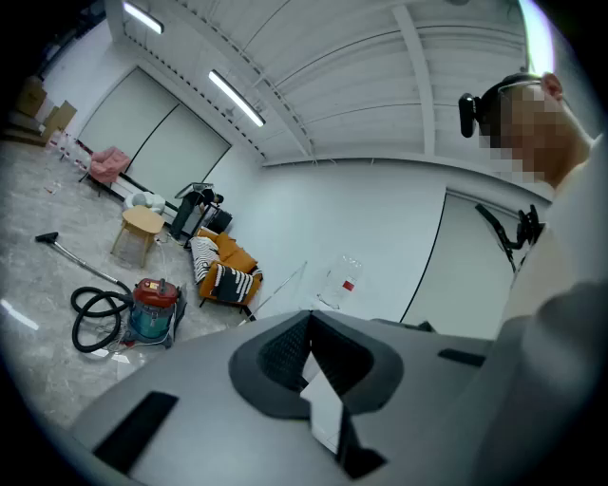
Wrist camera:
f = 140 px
The camera's distance to the orange armchair at (x=240, y=256) comes out to 6.5 feet.
The estimated depth of the surface at (x=360, y=295) from the camera is 3.9 feet.
Ranking the surface at (x=399, y=232) and the surface at (x=378, y=203) by depth, the farther comes out as the surface at (x=378, y=203).
Of the surface at (x=362, y=265) and the surface at (x=297, y=153), the shallower in depth is the surface at (x=362, y=265).
From the look of it, the surface at (x=277, y=134) is 8.0 feet from the camera.
